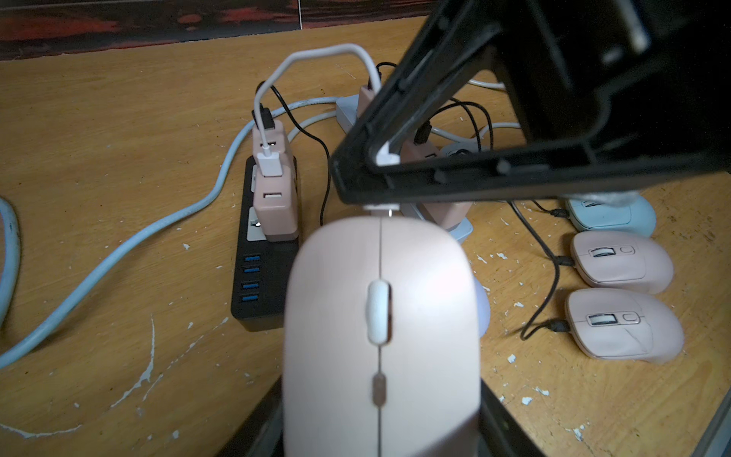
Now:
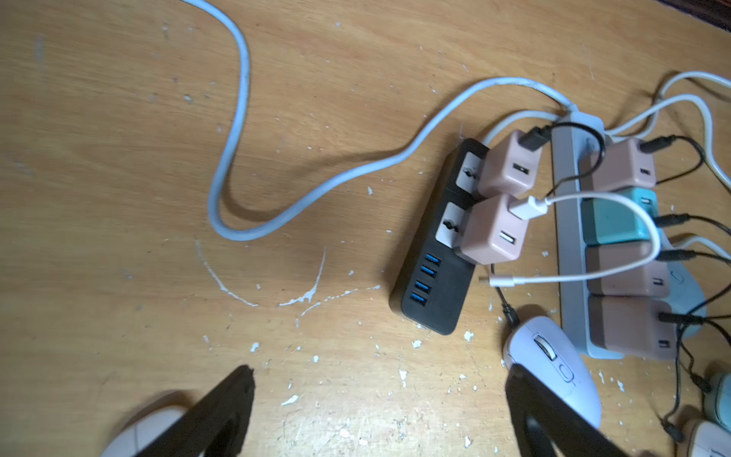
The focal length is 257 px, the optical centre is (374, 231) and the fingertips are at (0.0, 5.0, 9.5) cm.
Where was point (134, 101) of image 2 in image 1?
out of view
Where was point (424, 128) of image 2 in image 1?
[219, 173]
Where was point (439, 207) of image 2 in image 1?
[242, 216]
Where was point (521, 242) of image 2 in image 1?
[288, 192]
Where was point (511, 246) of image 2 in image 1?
[281, 199]
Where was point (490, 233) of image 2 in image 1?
[254, 200]
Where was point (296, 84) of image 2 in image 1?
[76, 206]
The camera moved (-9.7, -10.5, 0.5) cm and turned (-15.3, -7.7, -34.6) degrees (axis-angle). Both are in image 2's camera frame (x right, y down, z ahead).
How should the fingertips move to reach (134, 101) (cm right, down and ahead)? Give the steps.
Match in image 1: out of view, so can't triangulate
Depth ≈ 20.2 cm
Right of the camera ≈ -18.9 cm
Down from the camera ≈ -9.6 cm
Offset = (right, down, depth) - fingertips = (-18.9, -9.6, 20.2) - (0.0, 5.0, 9.5) = (-18.9, -14.6, 10.7) cm
Between the fingers? no
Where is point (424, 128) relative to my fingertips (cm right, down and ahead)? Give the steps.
Match in image 1: (219, 173)
Lens distortion: small
Without the rotation = (219, 173) rotated by (15.3, 7.7, 34.6) degrees = (327, 26)
Shift in y = 26 - 128 = -102 px
Pixels from centre = 26 - 231 = -205 px
Depth = (focal length * move down - pixels from centre * move ahead) / shift = (257 * (-10.5) - (-205) * 0.5) / (-102) = (-2698.5 - (-102.5)) / (-102) = -2596 / (-102) = 25.5 cm
Right of the camera ≈ 5.0 cm
Down from the camera ≈ -9.6 cm
Offset = (right, down, depth) - fingertips = (5.0, -9.6, 25.5) - (0.0, 5.0, 9.5) = (5.0, -14.6, 16.0) cm
Between the fingers? no
